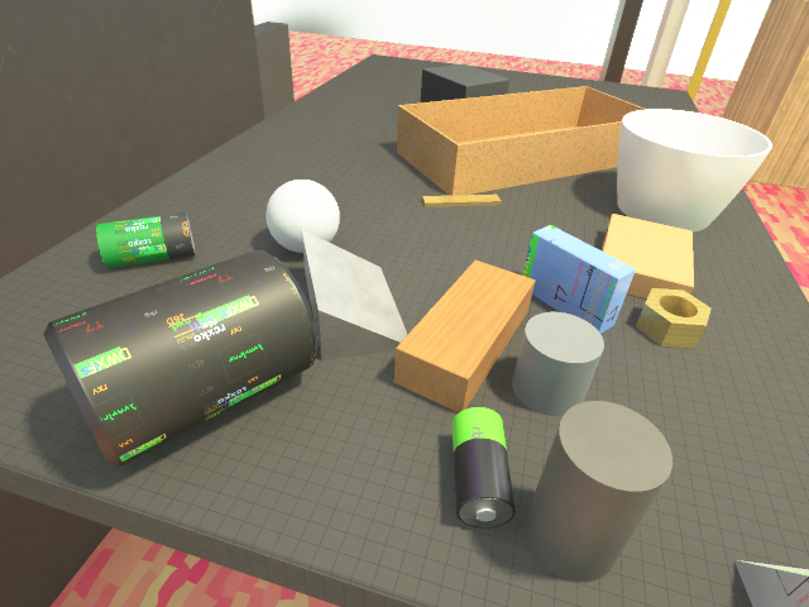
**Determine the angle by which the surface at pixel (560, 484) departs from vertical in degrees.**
0

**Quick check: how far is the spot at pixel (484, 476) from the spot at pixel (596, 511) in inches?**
2.1

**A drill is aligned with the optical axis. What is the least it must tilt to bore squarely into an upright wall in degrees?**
38

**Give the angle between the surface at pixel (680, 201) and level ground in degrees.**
75

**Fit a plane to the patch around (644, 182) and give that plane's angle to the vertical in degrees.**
14

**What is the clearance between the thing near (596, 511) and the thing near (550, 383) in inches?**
2.0

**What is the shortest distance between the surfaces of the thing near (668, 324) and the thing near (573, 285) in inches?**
0.6

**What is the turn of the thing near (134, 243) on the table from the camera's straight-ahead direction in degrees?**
66

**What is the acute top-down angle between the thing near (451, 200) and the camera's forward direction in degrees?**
80

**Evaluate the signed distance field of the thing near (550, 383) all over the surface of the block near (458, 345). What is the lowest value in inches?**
0.5

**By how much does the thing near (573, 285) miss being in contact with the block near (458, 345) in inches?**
0.7

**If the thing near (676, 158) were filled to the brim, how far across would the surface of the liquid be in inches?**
4.6

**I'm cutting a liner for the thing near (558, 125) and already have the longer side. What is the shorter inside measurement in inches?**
4.9

